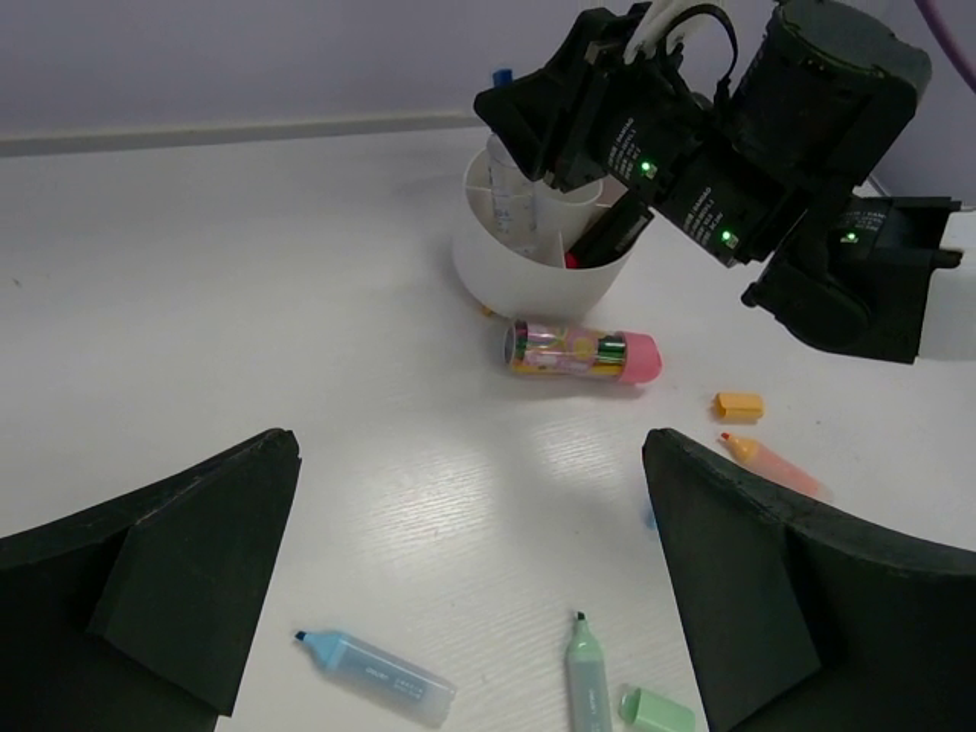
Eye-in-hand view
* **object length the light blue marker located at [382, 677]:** 102 millimeters
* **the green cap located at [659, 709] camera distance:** 374 millimeters
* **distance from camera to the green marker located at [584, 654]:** 384 millimeters
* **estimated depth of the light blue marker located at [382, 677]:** 355 millimeters
